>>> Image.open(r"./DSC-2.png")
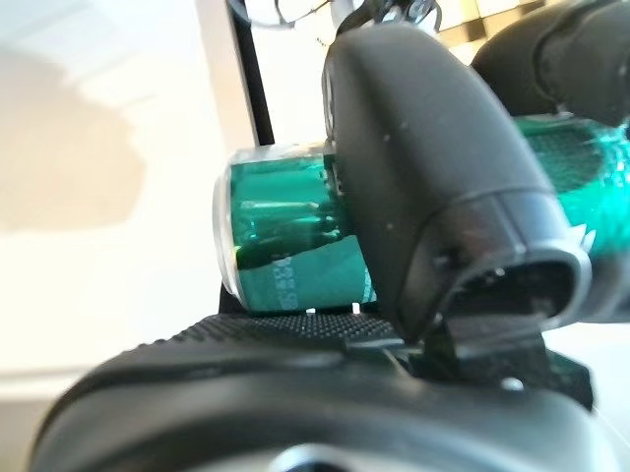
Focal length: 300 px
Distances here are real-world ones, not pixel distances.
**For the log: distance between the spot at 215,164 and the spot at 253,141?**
~5.2 cm

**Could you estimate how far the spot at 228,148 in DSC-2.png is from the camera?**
~33.4 cm

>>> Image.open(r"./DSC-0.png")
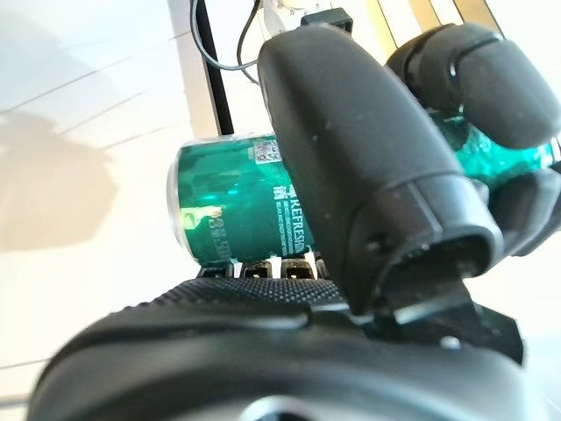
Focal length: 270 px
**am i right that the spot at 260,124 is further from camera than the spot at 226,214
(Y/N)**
Y

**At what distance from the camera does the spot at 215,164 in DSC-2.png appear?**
~33.8 cm

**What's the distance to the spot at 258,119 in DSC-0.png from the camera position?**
~35.2 cm

